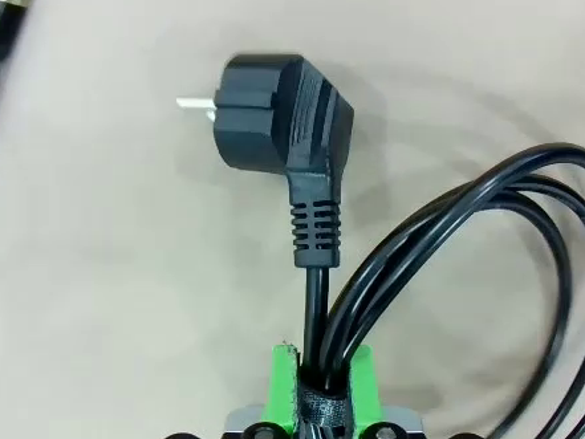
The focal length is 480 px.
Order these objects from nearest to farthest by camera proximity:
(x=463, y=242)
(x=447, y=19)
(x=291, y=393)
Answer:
(x=291, y=393)
(x=447, y=19)
(x=463, y=242)

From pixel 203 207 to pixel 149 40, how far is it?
6.6cm

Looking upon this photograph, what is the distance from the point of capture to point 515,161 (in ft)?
0.44

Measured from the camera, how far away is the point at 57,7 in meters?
0.15

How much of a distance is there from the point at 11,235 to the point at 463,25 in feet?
0.66

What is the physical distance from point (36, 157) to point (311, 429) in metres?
0.14

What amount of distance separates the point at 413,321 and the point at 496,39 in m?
0.12

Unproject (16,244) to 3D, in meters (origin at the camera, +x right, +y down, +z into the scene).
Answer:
(-0.120, 0.009, 0.185)

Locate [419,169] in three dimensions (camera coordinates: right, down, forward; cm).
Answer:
(4.7, -1.9, 17.3)

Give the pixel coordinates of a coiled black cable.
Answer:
(503,289)

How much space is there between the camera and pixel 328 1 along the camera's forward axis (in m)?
0.15

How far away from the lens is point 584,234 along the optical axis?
179 millimetres

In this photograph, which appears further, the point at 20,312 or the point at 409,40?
the point at 20,312

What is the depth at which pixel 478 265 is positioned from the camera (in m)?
0.18

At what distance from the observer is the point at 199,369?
0.665ft

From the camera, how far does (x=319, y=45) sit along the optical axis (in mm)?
160

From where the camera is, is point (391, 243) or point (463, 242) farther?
point (463, 242)

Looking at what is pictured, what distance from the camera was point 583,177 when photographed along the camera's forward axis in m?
0.17
